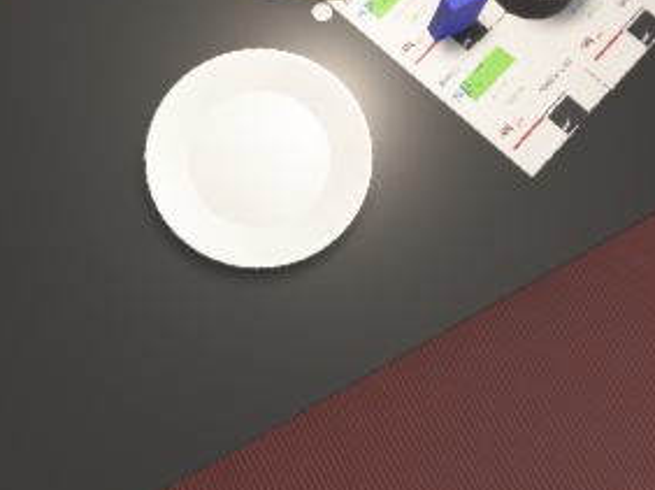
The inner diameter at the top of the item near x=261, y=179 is 25.2 centimetres.
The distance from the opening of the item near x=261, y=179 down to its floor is 1.6 centimetres.
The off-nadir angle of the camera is 10 deg.
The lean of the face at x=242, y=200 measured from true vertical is 90 deg.
